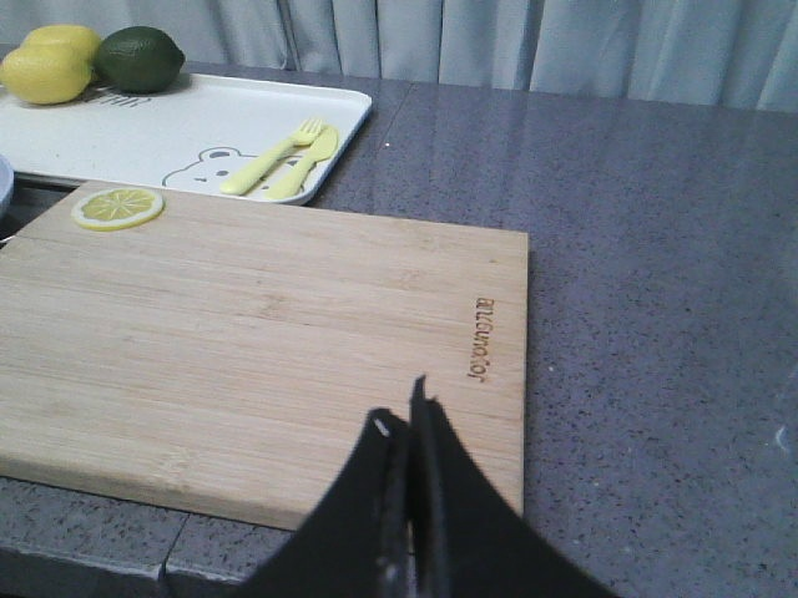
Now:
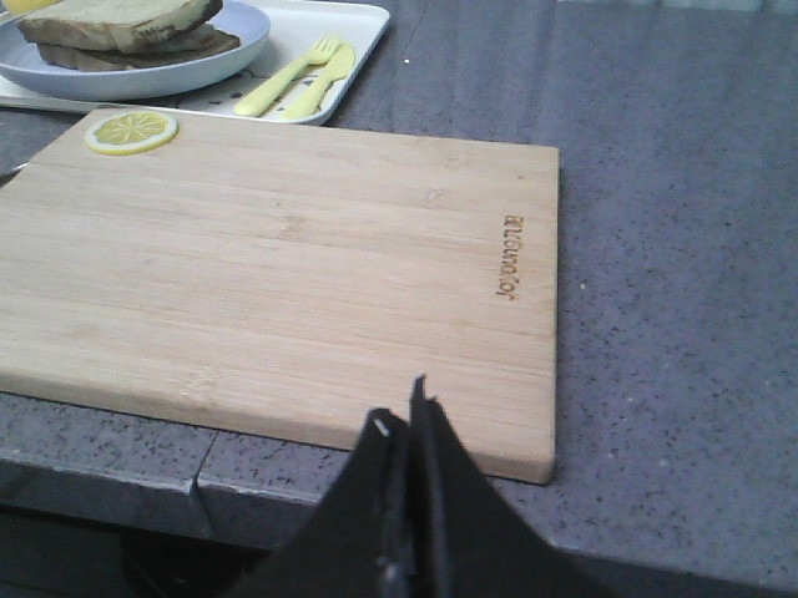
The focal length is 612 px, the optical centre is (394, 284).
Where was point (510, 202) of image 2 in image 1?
[482, 285]
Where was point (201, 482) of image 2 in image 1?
[169, 568]
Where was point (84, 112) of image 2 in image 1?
[73, 187]
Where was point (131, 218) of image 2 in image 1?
[113, 294]
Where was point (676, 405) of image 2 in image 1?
[640, 490]
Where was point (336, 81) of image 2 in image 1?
[319, 162]
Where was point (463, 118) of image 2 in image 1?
[439, 201]
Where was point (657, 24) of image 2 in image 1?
[622, 116]
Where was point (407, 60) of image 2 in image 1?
[387, 144]
